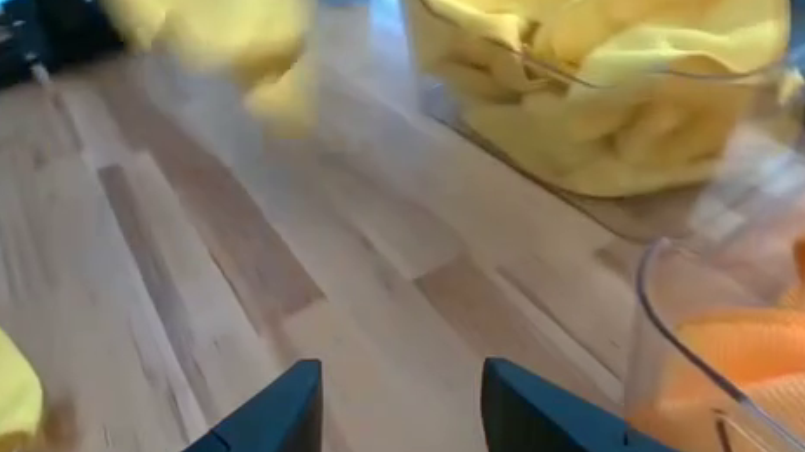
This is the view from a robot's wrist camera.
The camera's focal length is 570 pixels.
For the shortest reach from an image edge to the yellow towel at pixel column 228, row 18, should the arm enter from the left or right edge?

left

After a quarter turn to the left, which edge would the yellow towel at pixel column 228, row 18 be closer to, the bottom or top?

bottom

